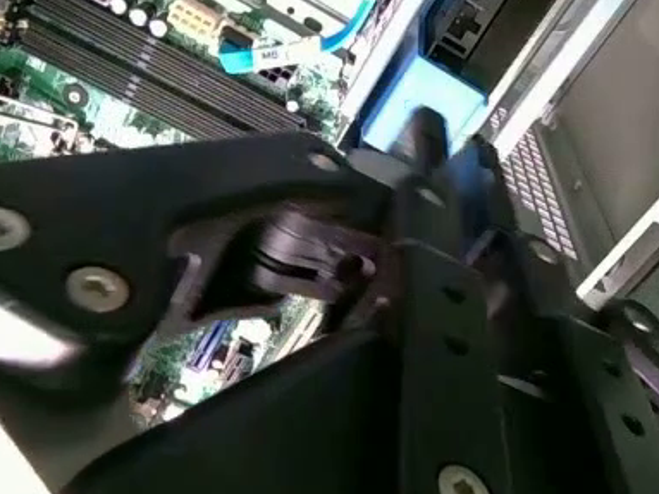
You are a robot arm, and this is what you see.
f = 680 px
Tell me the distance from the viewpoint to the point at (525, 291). 111 mm
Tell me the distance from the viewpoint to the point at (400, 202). 113 mm
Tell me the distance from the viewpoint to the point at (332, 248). 111 mm
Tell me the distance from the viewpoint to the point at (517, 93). 165 mm
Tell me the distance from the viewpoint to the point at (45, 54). 313 mm
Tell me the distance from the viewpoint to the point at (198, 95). 316 mm
